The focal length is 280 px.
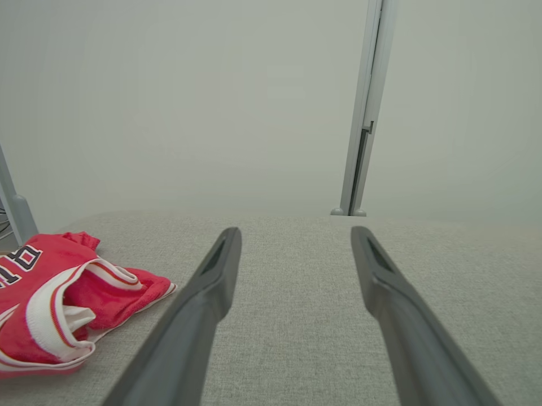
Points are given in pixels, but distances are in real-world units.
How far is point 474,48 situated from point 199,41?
0.688 metres

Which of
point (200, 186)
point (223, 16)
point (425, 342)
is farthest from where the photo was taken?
point (200, 186)

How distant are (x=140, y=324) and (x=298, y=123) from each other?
2.066 ft

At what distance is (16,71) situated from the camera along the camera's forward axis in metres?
0.747

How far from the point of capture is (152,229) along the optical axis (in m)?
0.443

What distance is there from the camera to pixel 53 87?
2.484 ft

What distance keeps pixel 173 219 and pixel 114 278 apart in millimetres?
228

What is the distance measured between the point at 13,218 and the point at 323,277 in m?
1.033

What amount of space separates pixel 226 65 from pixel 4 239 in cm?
112.8

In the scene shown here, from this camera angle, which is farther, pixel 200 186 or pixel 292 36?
pixel 200 186

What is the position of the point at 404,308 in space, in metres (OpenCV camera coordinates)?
(0.034, 0.027, 0.066)

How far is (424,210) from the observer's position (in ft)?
2.724

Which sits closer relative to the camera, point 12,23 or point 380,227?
point 380,227

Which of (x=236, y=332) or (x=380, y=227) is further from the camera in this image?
(x=380, y=227)

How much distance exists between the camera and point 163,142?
80.1 cm

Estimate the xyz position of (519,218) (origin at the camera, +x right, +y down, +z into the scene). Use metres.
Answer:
(0.821, 0.049, 0.806)

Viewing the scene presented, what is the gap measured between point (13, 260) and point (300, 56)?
0.672 metres

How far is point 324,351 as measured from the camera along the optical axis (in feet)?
0.748

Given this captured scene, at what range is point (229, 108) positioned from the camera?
0.757 metres

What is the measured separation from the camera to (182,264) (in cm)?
34.5

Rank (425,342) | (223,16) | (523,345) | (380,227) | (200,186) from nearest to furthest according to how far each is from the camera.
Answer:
(425,342) → (523,345) → (380,227) → (223,16) → (200,186)

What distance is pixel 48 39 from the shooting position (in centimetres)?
71.4

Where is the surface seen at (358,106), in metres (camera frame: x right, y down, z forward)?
(0.239, -0.262, 0.733)
